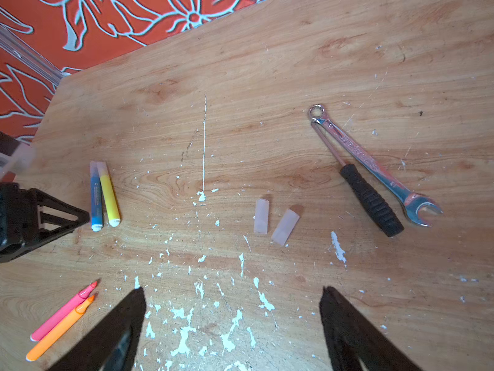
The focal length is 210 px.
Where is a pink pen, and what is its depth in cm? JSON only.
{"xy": [78, 299], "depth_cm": 29.6}
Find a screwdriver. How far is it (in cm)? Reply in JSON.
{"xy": [376, 207], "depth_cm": 19.0}
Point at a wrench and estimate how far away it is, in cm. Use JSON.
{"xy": [413, 201], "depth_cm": 19.2}
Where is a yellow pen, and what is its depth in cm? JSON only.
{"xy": [105, 178], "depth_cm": 37.2}
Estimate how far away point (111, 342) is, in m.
0.070
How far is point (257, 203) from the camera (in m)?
0.247
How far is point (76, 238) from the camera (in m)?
0.360
